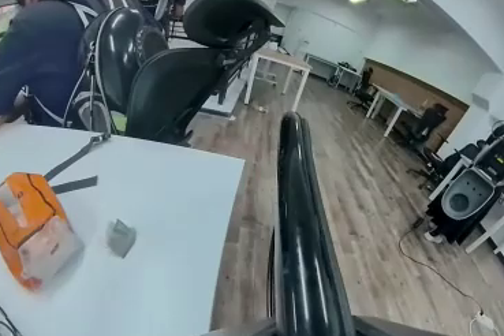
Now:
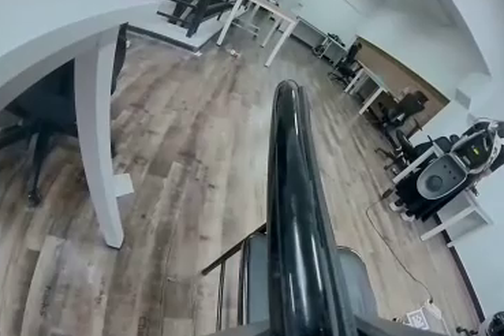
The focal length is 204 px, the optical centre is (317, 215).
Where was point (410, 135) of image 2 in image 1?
[437, 149]
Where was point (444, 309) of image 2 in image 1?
[496, 318]
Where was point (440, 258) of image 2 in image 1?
[488, 268]
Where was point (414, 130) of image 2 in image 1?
[440, 143]
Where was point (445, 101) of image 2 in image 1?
[465, 107]
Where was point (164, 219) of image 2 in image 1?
[244, 277]
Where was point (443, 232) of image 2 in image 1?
[488, 240]
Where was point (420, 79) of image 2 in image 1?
[435, 90]
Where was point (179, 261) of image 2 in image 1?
[261, 308]
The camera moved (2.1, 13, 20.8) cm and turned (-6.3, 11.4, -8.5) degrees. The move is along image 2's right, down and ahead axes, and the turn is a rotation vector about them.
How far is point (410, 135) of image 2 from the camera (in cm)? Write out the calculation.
Same point in image 1: (437, 149)
Lens distortion: too large to triangulate
Depth by eye: about 346.5 cm
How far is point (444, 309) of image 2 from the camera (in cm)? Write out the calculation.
Same point in image 1: (496, 318)
Lens distortion: too large to triangulate
Depth by eye: about 171.0 cm
